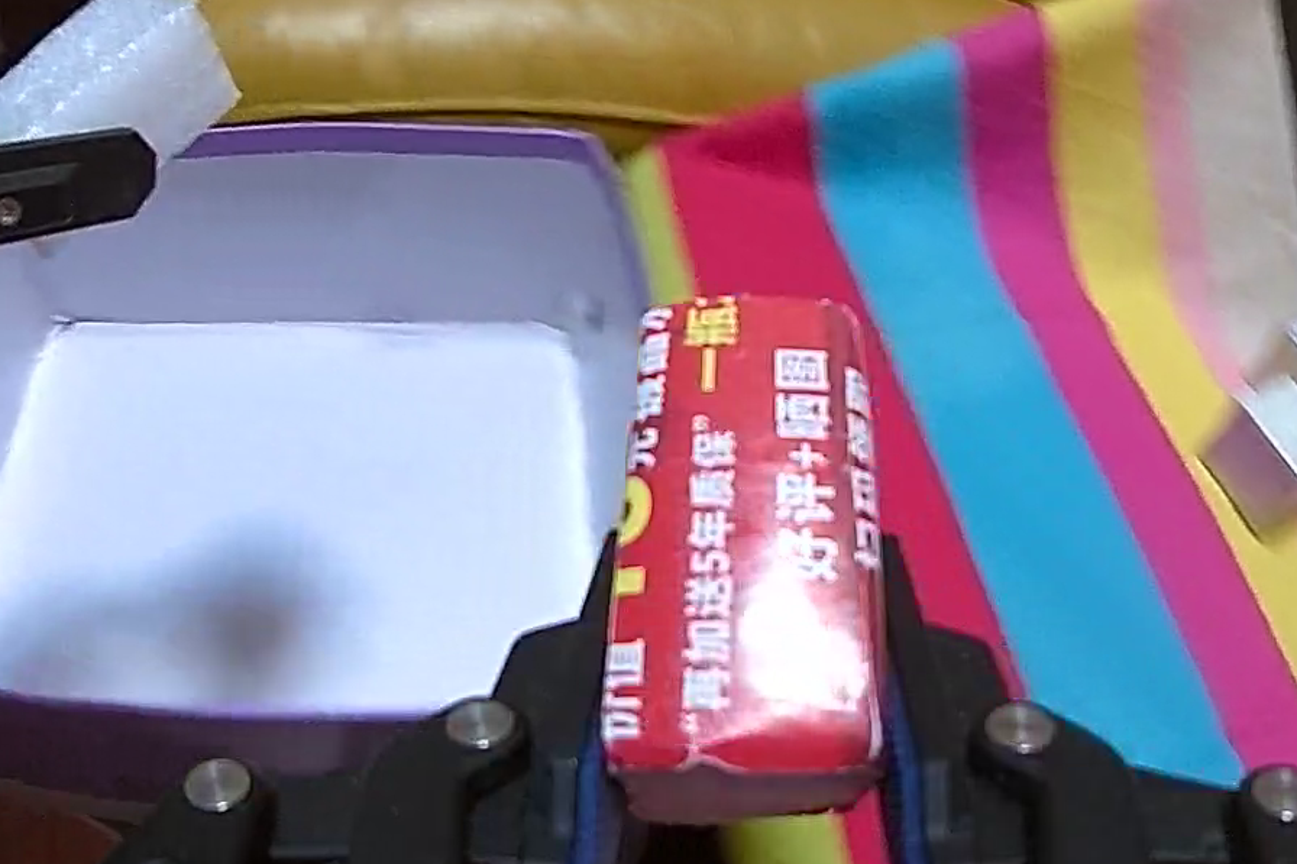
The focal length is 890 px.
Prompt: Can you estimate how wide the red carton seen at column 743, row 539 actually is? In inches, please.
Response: 1.1 inches

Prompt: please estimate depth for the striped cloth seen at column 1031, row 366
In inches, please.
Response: 12.5 inches

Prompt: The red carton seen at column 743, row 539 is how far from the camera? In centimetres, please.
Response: 9.2 centimetres

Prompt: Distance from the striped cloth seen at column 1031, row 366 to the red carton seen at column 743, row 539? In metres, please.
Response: 0.248 metres

